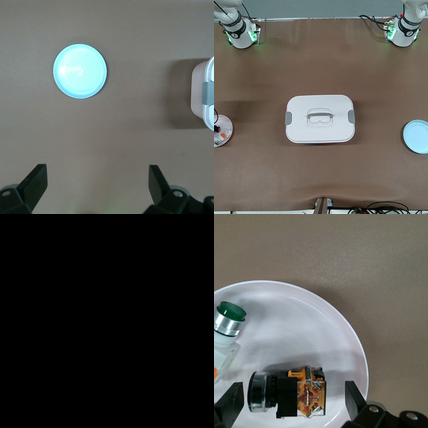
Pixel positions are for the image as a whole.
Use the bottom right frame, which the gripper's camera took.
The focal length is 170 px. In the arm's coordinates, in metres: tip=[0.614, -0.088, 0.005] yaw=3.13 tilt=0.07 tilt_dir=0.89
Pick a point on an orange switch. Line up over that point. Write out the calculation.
Orange switch: at (286, 391)
Spot straight below the gripper: (293, 384)
Gap right in the picture ≈ -0.004 m
Gap up in the picture ≈ 0.002 m
Picture right, in the arm's axes = (cos(yaw), sin(yaw)) = (cos(3.13), sin(3.13)) = (-1.000, 0.012)
Picture up, in the arm's axes = (-sin(yaw), cos(yaw)) = (-0.012, -1.000)
Move = gap right × picture right + gap up × picture up = -0.004 × (-1.000, 0.012) + 0.002 × (-0.012, -1.000) = (0.004, -0.002) m
New position = tip + move = (0.614, -0.088) + (0.004, -0.002) = (0.618, -0.090) m
Distance to move = √(0.004² + (-0.002)²) = 0.004 m
Lined up before the move (within 0.02 m)? 0.004 < 0.02, so yes
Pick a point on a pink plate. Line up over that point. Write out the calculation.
Pink plate: at (340, 321)
Spot straight below the gripper: (293, 384)
Gap right in the picture ≈ 0.043 m
Gap up in the picture ≈ 0.060 m
Picture right, in the arm's axes = (cos(yaw), sin(yaw)) = (cos(3.13), sin(3.13)) = (-1.000, 0.012)
Picture up, in the arm's axes = (-sin(yaw), cos(yaw)) = (-0.012, -1.000)
Move = gap right × picture right + gap up × picture up = 0.043 × (-1.000, 0.012) + 0.060 × (-0.012, -1.000) = (-0.044, -0.059) m
New position = tip + move = (0.614, -0.088) + (-0.044, -0.059) = (0.570, -0.147) m
Distance to move = √((-0.044)² + (-0.059)²) = 0.074 m
Lined up before the move (within 0.02 m)? 0.074 ≥ 0.02, so no
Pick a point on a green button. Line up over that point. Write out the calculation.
Green button: at (215, 344)
Spot straight below the gripper: (293, 384)
Gap right in the picture ≈ -0.063 m
Gap up in the picture ≈ 0.044 m
Picture right, in the arm's axes = (cos(yaw), sin(yaw)) = (cos(3.13), sin(3.13)) = (-1.000, 0.012)
Picture up, in the arm's axes = (-sin(yaw), cos(yaw)) = (-0.012, -1.000)
Move = gap right × picture right + gap up × picture up = -0.063 × (-1.000, 0.012) + 0.044 × (-0.012, -1.000) = (0.062, -0.045) m
New position = tip + move = (0.614, -0.088) + (0.062, -0.045) = (0.676, -0.133) m
Distance to move = √(0.062² + (-0.045)²) = 0.077 m
Lined up before the move (within 0.02 m)? 0.077 ≥ 0.02, so no
